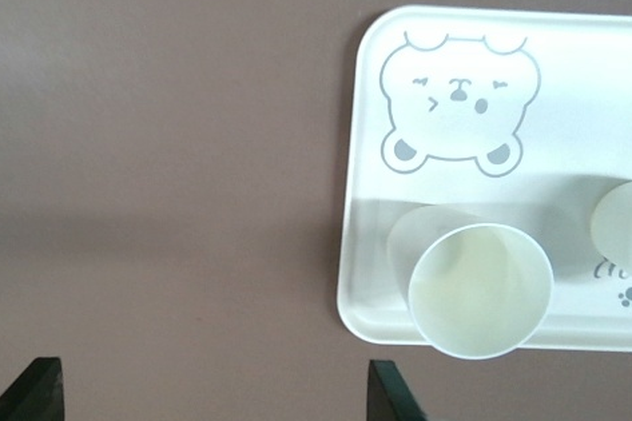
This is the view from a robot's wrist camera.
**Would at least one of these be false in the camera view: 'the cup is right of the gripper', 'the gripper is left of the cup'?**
no

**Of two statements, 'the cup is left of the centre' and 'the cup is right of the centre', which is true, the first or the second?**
the second

